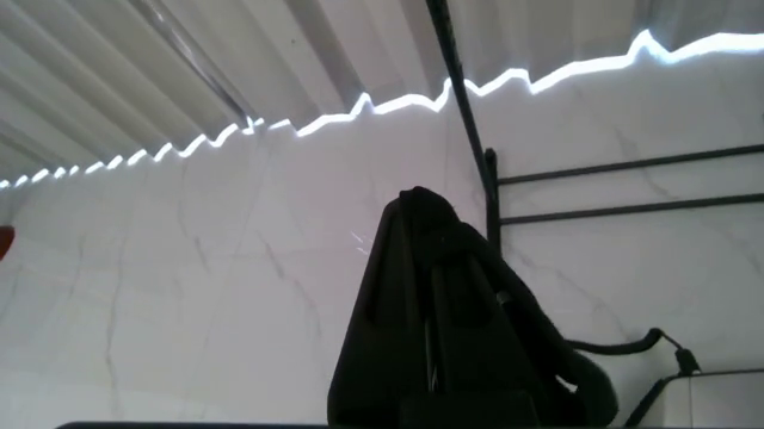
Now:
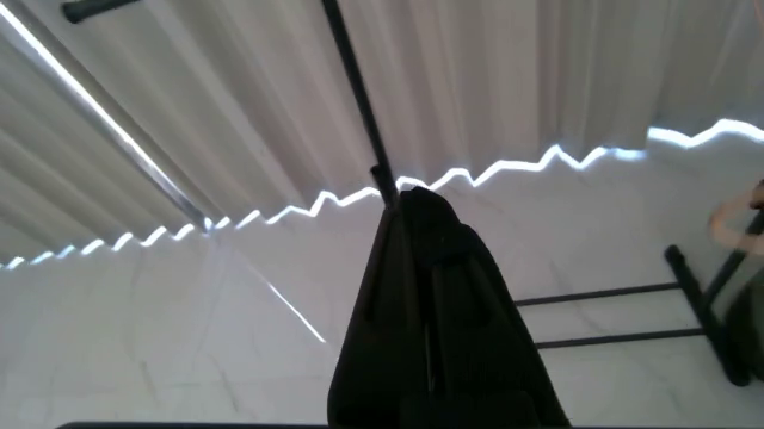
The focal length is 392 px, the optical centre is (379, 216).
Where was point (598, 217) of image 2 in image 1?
[681, 81]
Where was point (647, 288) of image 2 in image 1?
[738, 153]
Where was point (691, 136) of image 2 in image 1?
out of view
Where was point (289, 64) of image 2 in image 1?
out of view
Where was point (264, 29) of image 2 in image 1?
out of view
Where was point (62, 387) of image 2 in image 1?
[124, 267]
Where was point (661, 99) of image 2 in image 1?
out of view
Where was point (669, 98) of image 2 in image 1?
out of view
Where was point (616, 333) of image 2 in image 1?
[694, 201]
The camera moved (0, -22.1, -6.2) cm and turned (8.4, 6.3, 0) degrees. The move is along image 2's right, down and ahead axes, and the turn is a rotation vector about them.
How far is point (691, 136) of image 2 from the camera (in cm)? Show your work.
Match in image 1: out of view, so can't triangulate
Depth ≈ 138.2 cm
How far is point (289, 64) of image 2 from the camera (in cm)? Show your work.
Match in image 1: out of view, so can't triangulate
Depth ≈ 121.4 cm
